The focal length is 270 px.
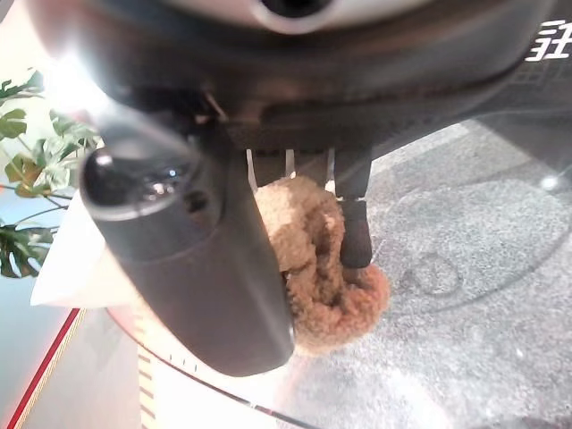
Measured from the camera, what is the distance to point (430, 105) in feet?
0.173

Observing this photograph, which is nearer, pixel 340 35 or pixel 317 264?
pixel 340 35

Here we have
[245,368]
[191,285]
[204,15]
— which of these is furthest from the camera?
[245,368]

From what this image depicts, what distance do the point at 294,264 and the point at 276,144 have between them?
0.122 feet

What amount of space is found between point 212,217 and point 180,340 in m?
0.040

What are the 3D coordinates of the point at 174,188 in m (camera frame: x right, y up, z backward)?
(-0.020, 0.007, -0.049)

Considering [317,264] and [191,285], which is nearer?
[191,285]

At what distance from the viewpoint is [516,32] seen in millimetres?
39

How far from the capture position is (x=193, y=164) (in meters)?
0.050

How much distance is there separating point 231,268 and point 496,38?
0.062 m

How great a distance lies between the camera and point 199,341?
0.073 m

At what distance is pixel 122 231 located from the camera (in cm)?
5.1

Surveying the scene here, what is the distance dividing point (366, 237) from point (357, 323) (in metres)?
0.031

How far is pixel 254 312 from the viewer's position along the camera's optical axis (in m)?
0.069

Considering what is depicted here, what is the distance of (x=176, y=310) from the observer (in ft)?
0.212

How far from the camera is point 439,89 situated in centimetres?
4.9

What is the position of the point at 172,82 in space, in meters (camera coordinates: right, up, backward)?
(-0.020, 0.025, -0.047)

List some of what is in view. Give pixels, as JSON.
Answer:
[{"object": "cloth", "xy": [317, 259]}]
